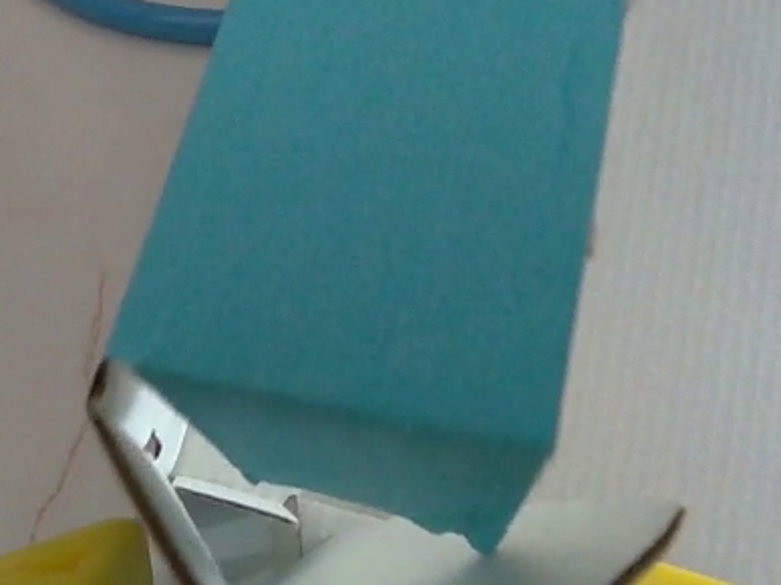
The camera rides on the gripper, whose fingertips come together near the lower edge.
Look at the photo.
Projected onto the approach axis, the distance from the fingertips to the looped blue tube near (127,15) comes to 15.2 centimeters.
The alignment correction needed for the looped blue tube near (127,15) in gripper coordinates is 4.8 centimeters left and 4.1 centimeters up.
